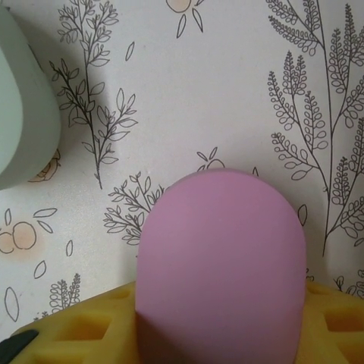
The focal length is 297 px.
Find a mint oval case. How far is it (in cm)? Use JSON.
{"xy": [1, 98], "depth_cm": 6.7}
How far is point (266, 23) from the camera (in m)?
0.088
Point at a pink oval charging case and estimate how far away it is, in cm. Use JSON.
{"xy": [220, 265], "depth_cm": 6.7}
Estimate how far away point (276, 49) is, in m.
0.089
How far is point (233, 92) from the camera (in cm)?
9.0
